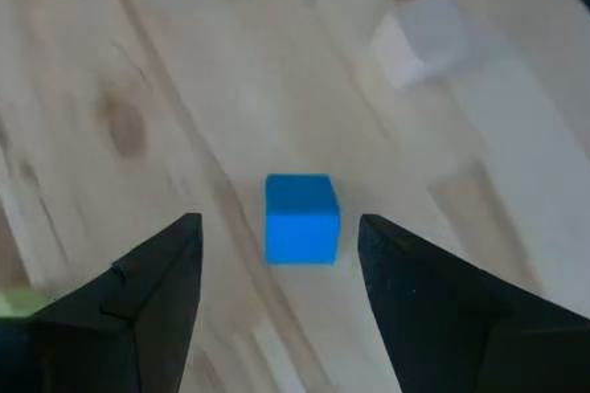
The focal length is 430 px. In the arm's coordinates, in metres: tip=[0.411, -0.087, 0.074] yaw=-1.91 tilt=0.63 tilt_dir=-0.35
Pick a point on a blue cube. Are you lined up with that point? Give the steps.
Blue cube: at (300, 217)
Where the gripper would land if it went straight down: (272, 256)
Offset right in the picture ≈ 0.011 m
Offset up in the picture ≈ 0.016 m
Picture right, in the arm's axes = (cos(yaw), sin(yaw)) = (cos(-1.91), sin(-1.91)) = (-0.333, -0.943)
Picture up, in the arm's axes = (-sin(yaw), cos(yaw)) = (0.943, -0.333)
Move = offset right × picture right + offset up × picture up = 0.011 × (-0.333, -0.943) + 0.016 × (0.943, -0.333) = (0.011, -0.016) m
Goal = tip + move = (0.411, -0.087) + (0.011, -0.016) = (0.422, -0.103) m
Length of the move = √(0.011² + (-0.016)²) = 0.019 m
Lined up (within 0.02 m)? 0.019 < 0.02, so yes
